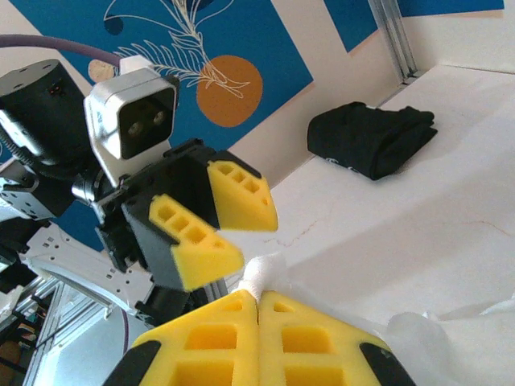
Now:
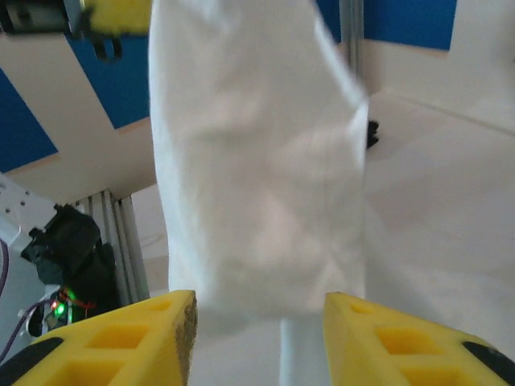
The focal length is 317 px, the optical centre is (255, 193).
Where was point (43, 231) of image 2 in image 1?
[144, 302]
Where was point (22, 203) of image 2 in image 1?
[127, 282]
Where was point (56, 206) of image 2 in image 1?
[152, 278]
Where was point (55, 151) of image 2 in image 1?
hidden
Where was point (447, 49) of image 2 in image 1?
[501, 7]
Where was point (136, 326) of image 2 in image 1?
on the gripper
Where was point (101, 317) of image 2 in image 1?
on the gripper
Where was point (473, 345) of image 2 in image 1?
on the gripper
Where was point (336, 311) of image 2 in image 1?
on the gripper
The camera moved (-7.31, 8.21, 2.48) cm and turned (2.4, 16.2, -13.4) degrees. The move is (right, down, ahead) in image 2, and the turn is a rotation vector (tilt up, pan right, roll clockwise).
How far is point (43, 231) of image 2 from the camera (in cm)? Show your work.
Match in image 1: (144, 302)
Lens distortion: small
Corrected for the turn = (144, 302) rotated by (-2.4, -16.2, 13.4) degrees = (-4, 291)
Shift in y = 291 - 231 = 60 px
Pixels from centre = 291 - 193 = 98 px
Depth = (focal length × move down - pixels from centre × move ahead) / shift = (317 × 8.21 - 98 × 2.48) / 60 = (2602.57 - 243.04) / 60 = 2359.53 / 60 = 39.3 cm
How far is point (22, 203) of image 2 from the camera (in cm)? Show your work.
Match in image 1: (127, 282)
Lens distortion: small
Corrected for the turn = (127, 282) rotated by (-2.4, -16.2, 13.4) degrees = (-20, 264)
Shift in y = 264 - 203 = 61 px
Pixels from centre = 264 - 193 = 71 px
Depth = (focal length × move down - pixels from centre × move ahead) / shift = (317 × 8.21 - 71 × 2.48) / 61 = (2602.57 - 176.08) / 61 = 2426.49 / 61 = 39.8 cm
